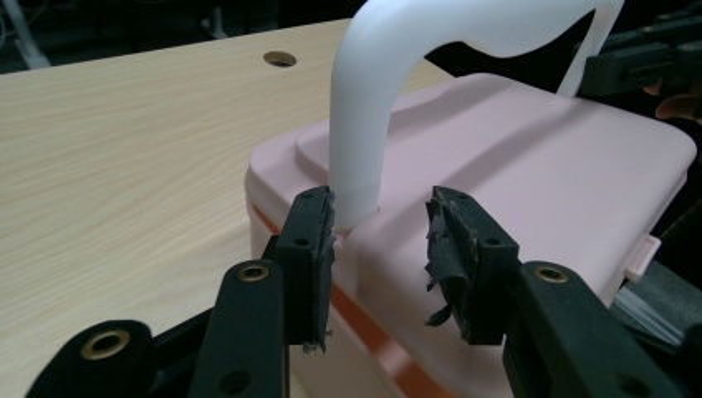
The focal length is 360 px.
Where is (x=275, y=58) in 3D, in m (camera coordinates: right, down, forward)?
(-0.115, -0.215, 0.549)

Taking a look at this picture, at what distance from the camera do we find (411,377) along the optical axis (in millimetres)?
131

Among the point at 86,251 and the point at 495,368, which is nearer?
the point at 495,368

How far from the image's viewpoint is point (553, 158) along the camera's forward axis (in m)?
0.180

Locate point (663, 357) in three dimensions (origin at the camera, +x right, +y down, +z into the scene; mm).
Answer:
(54, 27, 61)

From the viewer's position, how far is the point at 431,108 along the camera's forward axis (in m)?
0.216

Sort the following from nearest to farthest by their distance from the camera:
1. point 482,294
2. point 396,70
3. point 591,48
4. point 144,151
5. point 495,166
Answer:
point 482,294 → point 396,70 → point 495,166 → point 591,48 → point 144,151

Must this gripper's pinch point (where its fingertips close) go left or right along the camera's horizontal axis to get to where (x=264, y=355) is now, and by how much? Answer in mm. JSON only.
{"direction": "left", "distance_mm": 22}

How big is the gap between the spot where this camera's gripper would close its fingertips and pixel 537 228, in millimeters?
64

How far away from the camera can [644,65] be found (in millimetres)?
210

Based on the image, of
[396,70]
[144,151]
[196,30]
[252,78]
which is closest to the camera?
[396,70]

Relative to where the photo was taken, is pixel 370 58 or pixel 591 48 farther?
pixel 591 48

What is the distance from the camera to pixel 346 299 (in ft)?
0.444

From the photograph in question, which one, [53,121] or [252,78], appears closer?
[53,121]

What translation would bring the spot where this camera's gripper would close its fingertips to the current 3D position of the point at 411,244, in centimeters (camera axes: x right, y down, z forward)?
(1.0, 0.8, 0.5)

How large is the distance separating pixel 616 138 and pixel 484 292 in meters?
0.176

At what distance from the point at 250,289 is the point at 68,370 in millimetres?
27

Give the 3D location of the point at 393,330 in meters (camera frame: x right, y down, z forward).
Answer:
(0.014, 0.044, 0.120)

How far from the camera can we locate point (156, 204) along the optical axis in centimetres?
32.0

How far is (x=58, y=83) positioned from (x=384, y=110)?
472 mm

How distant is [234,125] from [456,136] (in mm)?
300

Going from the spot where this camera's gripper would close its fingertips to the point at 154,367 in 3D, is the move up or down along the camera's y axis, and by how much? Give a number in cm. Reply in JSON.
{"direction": "down", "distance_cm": 2.0}

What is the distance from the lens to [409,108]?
21.6 centimetres

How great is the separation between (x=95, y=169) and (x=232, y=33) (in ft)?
5.778

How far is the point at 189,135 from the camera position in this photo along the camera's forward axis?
39.0 cm

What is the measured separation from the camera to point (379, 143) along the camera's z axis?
10.7 centimetres

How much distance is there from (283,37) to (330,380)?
1.805ft
